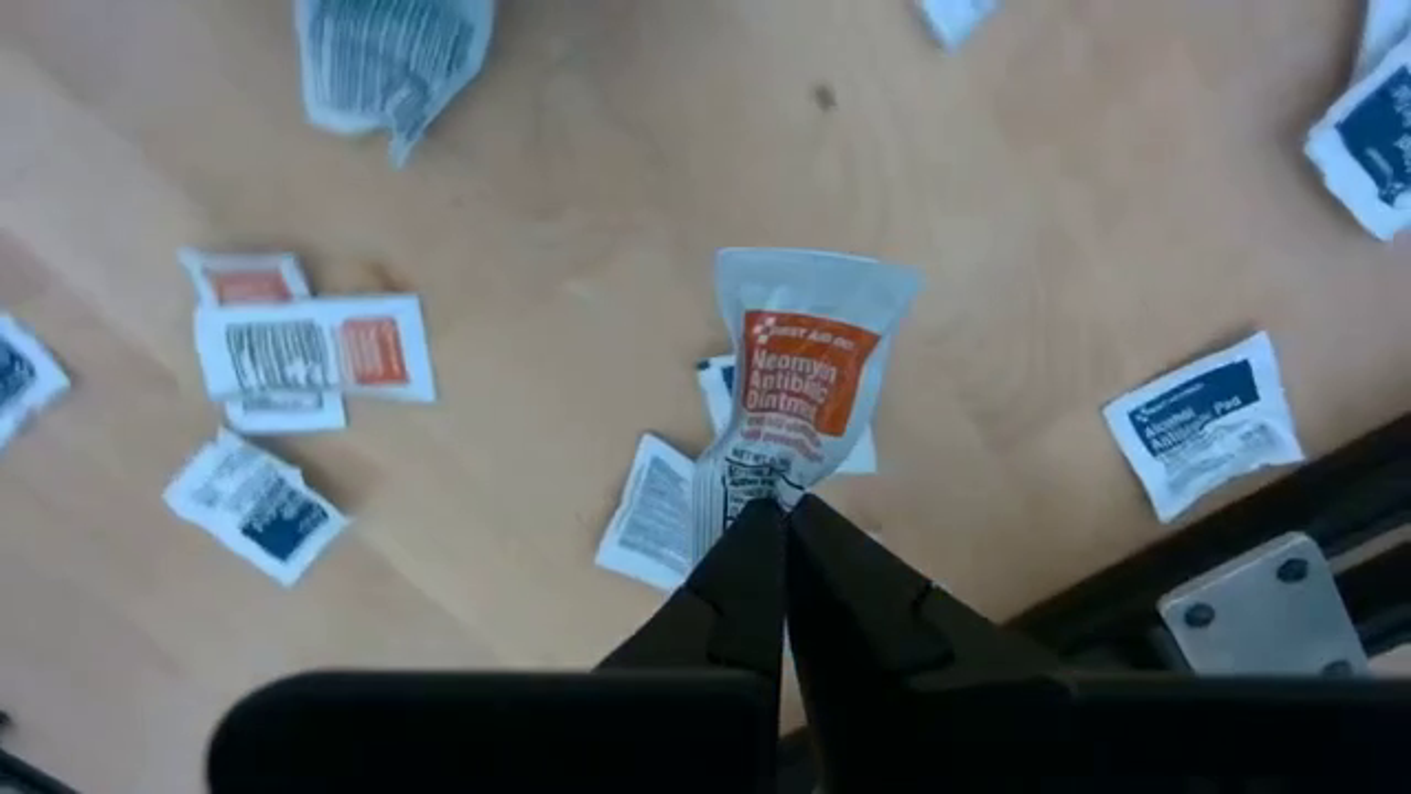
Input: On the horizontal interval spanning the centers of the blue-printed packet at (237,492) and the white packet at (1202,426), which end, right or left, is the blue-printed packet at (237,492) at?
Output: Left.
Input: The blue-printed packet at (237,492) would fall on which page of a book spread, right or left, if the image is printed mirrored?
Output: Right.
